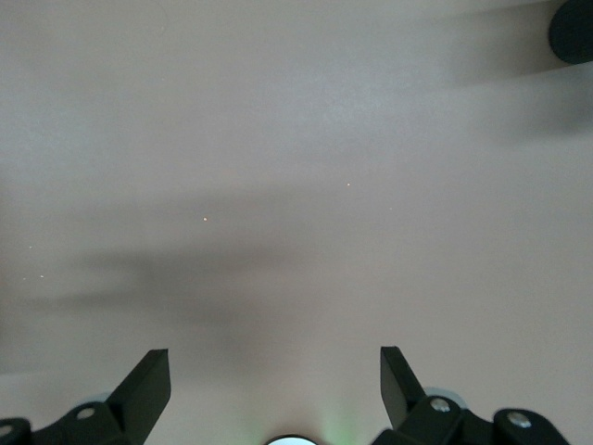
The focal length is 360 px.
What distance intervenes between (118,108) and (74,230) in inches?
8.74

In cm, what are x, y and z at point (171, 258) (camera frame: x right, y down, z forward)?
(-21.9, 5.9, 61.8)

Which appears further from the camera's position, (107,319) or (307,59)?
(107,319)

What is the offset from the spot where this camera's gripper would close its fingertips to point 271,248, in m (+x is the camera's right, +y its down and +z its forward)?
(-0.037, -0.017, 0.450)

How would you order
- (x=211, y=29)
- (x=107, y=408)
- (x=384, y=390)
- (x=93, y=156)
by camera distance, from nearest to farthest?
(x=107, y=408) → (x=384, y=390) → (x=211, y=29) → (x=93, y=156)

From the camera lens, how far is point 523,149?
574 millimetres

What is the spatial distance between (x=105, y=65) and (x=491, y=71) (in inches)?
23.44

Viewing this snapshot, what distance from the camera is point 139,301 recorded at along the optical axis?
0.64m

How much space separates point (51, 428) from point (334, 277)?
1.761ft

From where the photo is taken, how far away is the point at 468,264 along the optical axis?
24.37 inches

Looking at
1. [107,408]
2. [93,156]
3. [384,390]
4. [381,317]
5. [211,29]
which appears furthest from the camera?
[381,317]

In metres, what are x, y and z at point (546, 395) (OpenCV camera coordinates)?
(0.472, 0.327, 0.678)

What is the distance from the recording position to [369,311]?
640 mm

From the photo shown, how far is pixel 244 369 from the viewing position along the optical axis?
0.67 m

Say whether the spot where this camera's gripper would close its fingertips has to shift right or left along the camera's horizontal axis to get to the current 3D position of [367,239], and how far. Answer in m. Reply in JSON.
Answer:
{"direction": "right", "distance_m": 0.127}

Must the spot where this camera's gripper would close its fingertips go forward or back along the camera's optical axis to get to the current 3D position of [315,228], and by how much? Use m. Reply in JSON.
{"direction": "forward", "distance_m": 0.442}

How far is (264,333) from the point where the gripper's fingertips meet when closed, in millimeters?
508

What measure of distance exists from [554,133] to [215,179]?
55.0 cm

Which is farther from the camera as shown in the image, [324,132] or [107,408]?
[324,132]

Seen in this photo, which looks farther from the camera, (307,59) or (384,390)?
(307,59)

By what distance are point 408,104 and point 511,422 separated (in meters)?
0.54

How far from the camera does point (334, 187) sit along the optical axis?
23.22 inches

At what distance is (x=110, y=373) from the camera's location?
2.197ft

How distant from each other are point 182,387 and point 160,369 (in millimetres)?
610

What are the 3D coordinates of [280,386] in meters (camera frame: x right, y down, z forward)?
(-0.035, 0.307, 0.676)

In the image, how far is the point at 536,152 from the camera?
0.57m

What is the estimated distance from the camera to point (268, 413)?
0.69 metres
